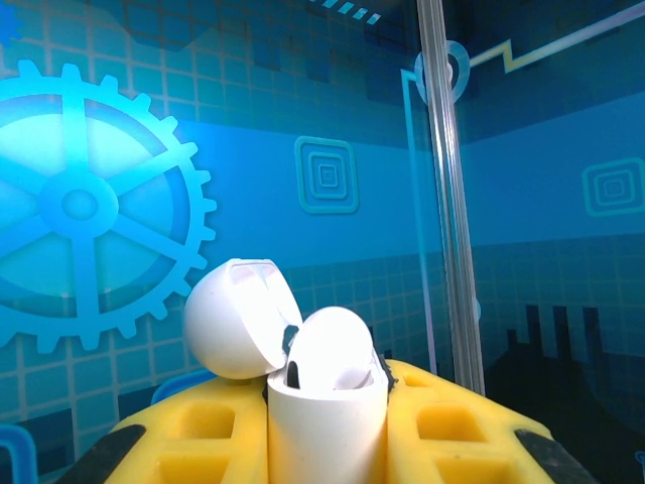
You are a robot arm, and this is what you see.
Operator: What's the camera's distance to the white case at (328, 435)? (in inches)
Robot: 2.7
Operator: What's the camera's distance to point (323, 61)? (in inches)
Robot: 24.1
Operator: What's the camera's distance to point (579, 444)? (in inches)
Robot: 23.9
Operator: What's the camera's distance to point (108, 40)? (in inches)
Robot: 16.7
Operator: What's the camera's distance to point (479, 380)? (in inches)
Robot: 28.4
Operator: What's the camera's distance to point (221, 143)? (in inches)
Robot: 19.6
